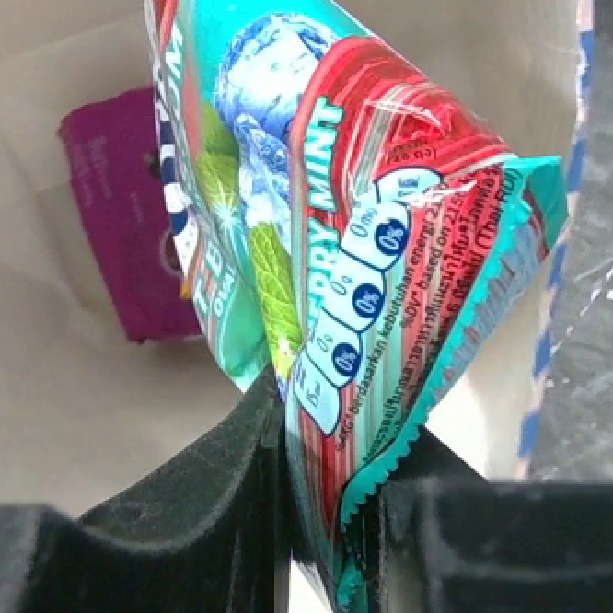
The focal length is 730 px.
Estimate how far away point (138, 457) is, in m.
0.347
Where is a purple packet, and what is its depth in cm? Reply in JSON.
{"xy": [107, 137], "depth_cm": 37.9}
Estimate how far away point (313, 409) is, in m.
0.099
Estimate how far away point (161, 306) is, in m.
0.377
